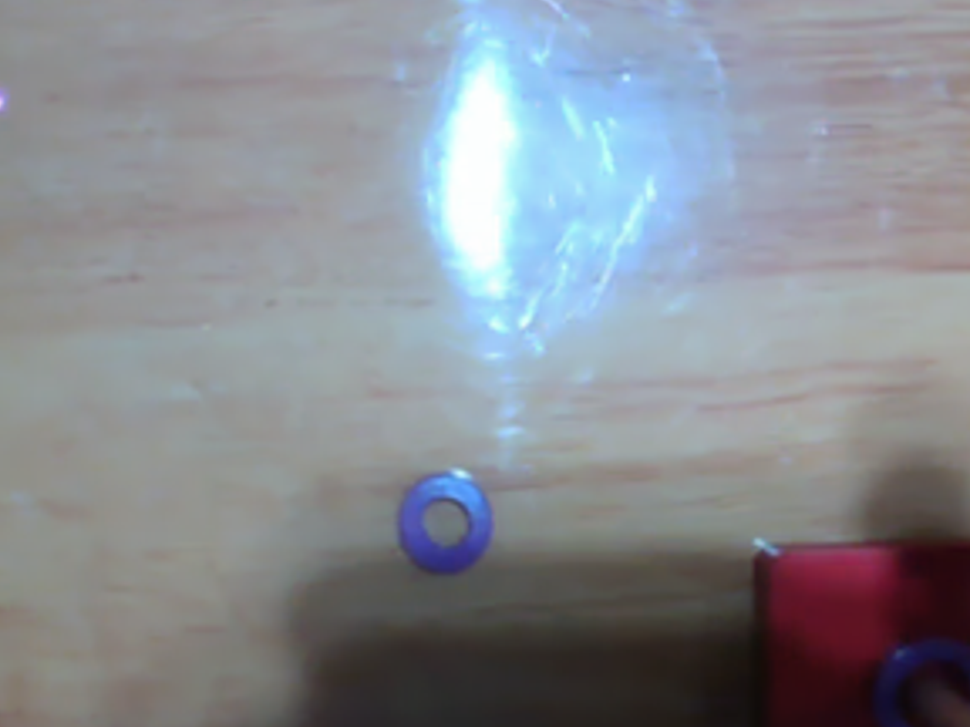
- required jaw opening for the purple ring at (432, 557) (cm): 1.8
